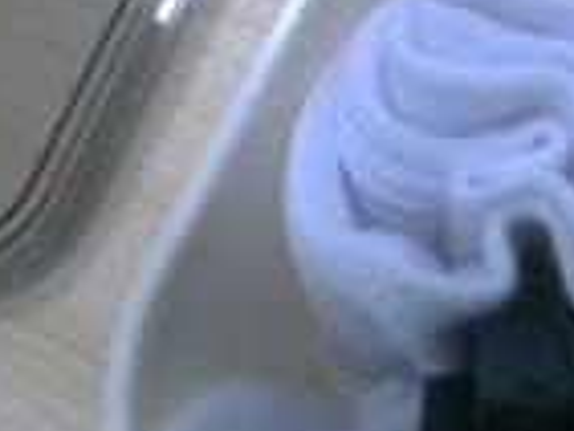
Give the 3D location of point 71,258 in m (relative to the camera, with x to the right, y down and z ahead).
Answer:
(-0.040, 0.009, 0.185)

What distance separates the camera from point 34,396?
185 mm

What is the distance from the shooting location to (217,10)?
0.184 m

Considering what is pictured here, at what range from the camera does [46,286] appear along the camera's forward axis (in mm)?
187

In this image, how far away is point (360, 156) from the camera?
9.4cm

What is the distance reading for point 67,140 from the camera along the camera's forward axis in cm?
18.9

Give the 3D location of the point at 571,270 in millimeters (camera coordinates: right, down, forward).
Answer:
(28, 5, 84)

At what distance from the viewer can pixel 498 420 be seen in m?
0.073

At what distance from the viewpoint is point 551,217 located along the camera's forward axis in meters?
0.085

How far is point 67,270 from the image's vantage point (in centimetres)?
18.6

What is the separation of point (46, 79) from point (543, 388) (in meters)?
0.145

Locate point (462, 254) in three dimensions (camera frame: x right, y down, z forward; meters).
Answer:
(0.018, 0.004, 0.090)

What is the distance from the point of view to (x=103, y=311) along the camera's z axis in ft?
0.598
